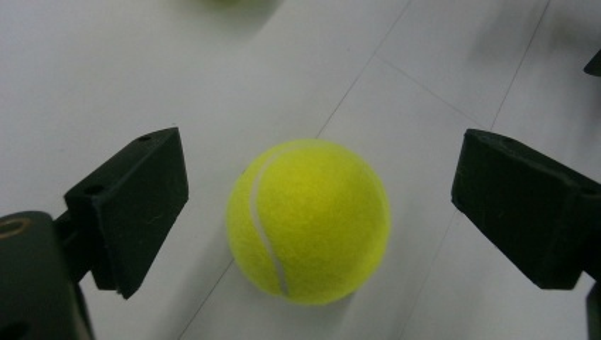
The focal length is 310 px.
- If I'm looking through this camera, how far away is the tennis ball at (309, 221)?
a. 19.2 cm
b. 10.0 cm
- b. 10.0 cm
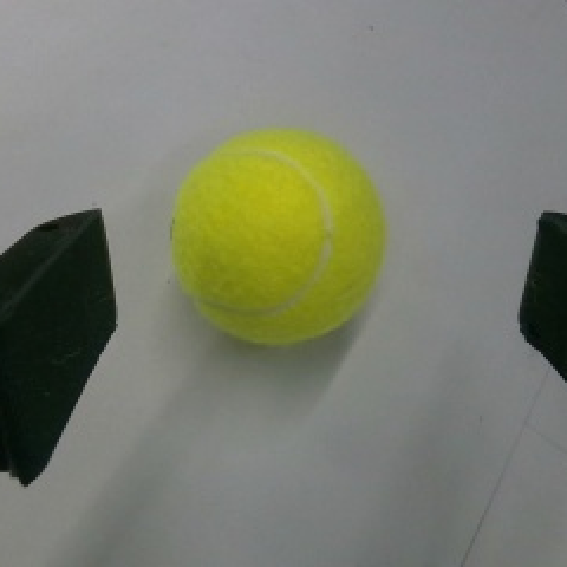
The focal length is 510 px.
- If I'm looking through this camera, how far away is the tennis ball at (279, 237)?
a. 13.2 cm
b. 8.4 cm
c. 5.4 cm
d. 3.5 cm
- a. 13.2 cm
